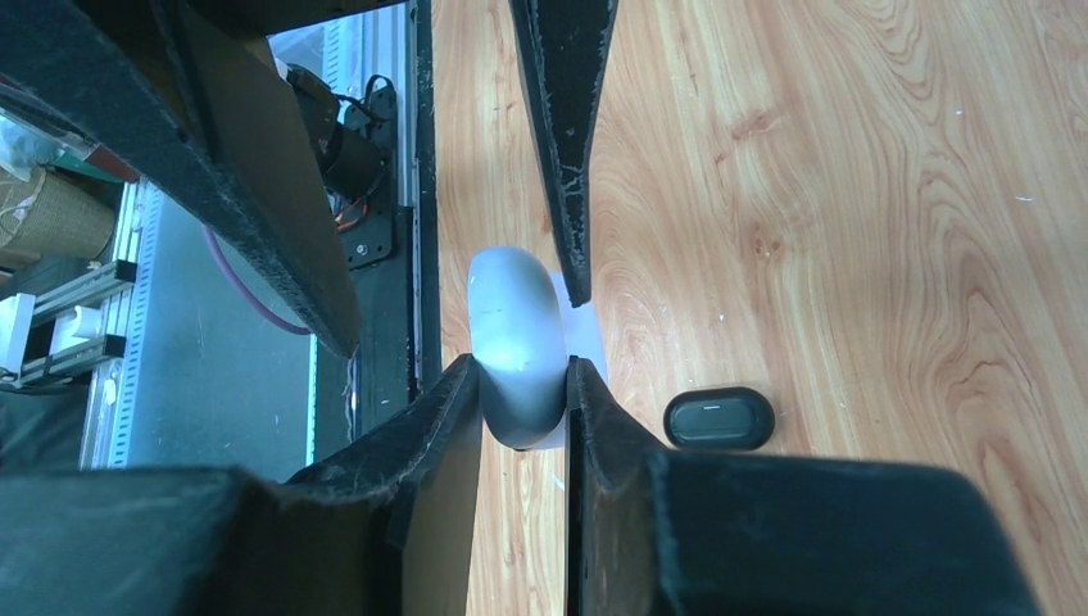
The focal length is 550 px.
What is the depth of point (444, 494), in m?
0.09
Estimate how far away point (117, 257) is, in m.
0.84
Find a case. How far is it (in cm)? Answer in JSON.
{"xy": [719, 419], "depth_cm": 33.4}
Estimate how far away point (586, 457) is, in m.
0.08
